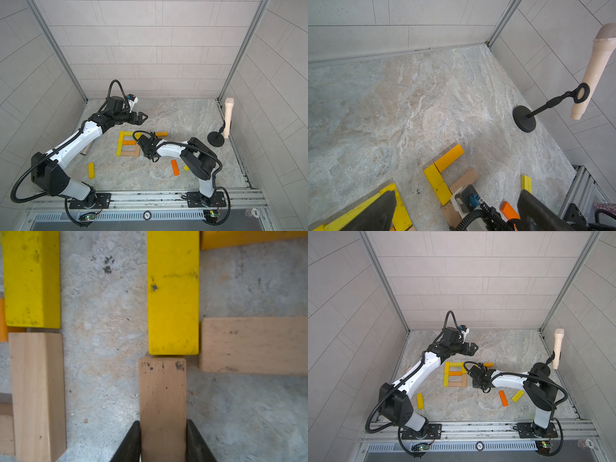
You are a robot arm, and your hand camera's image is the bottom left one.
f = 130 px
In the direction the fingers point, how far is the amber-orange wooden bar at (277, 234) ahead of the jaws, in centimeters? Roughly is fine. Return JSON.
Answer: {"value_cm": 3}
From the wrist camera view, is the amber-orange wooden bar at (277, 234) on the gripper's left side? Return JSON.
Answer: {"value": false}
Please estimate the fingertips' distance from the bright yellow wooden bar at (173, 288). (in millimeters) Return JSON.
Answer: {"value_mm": 85}
